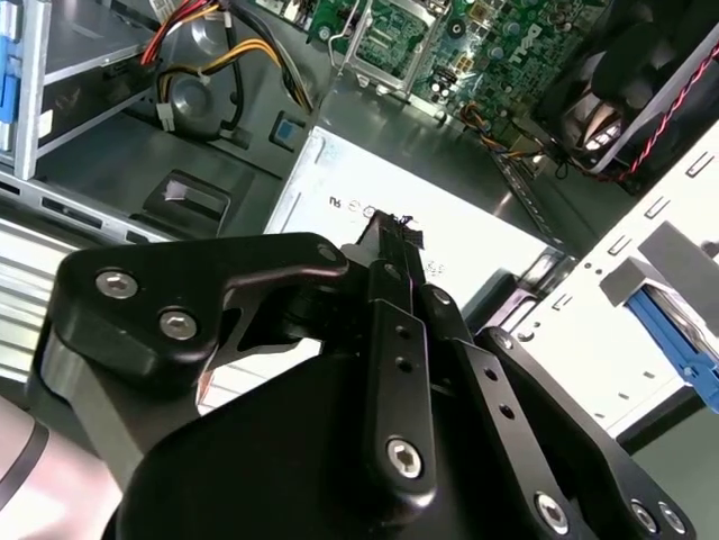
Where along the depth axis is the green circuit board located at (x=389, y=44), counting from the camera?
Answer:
The depth at the green circuit board located at (x=389, y=44) is 11.4 inches.
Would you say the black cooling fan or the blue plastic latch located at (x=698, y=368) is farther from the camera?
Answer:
Looking at the black cooling fan and the blue plastic latch located at (x=698, y=368), the one further back is the blue plastic latch.
